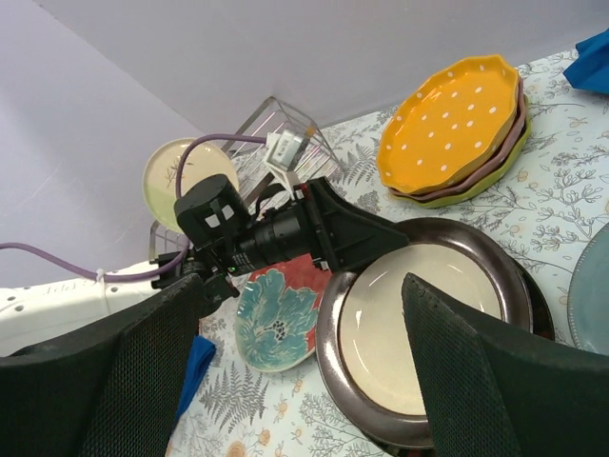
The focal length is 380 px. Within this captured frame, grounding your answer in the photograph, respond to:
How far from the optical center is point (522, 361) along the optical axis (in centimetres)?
6.5

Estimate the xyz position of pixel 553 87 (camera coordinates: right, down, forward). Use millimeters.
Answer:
(297, -174, 442)

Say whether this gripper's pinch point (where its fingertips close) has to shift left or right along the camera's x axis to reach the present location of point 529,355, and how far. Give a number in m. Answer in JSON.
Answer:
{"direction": "right", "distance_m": 0.043}

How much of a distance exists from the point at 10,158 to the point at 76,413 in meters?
0.889

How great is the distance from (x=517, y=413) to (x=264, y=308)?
0.533 m

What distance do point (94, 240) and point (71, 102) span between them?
30.8 cm

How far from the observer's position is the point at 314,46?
633mm

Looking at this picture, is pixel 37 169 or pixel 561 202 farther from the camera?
pixel 37 169

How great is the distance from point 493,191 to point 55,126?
33.71 inches

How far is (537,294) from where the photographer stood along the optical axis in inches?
12.49

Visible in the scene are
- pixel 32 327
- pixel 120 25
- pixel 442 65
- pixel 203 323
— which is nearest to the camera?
pixel 32 327

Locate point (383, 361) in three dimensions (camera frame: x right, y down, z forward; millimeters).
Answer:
(83, 136, 394)

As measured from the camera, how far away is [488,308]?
340 millimetres

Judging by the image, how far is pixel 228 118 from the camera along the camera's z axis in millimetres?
926

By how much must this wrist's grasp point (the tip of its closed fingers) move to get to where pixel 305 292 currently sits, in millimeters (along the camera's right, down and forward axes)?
(3, 67, 392)

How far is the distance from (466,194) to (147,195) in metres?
0.660

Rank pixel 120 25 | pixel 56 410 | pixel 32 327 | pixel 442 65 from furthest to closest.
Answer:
pixel 120 25, pixel 442 65, pixel 32 327, pixel 56 410

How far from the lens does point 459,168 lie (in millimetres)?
416

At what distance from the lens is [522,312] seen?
30.6cm

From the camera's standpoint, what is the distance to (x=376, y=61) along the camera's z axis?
2.008ft

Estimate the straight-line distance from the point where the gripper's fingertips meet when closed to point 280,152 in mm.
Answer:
264

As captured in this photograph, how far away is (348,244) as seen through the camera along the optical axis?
389mm

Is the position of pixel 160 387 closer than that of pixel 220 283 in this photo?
Yes

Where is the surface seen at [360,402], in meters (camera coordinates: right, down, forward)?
(0.055, 0.170, 0.373)

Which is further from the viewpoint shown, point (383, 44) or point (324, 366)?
point (383, 44)

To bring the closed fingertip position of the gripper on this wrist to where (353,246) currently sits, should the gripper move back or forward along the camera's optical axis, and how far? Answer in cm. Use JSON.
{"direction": "forward", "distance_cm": 24.4}

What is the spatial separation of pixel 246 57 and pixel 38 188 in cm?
51.1
